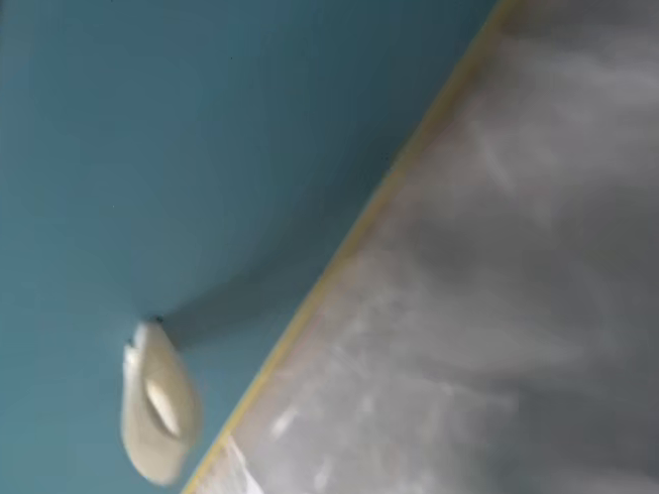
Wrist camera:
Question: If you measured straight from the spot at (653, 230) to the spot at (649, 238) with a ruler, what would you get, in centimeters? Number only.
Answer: 0.1

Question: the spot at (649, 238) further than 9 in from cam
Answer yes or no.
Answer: no

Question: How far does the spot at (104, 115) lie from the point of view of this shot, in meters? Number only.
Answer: 0.080

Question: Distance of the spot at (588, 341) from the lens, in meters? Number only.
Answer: 0.106

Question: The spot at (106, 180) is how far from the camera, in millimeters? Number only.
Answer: 87

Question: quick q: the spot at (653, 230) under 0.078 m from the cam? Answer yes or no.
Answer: no

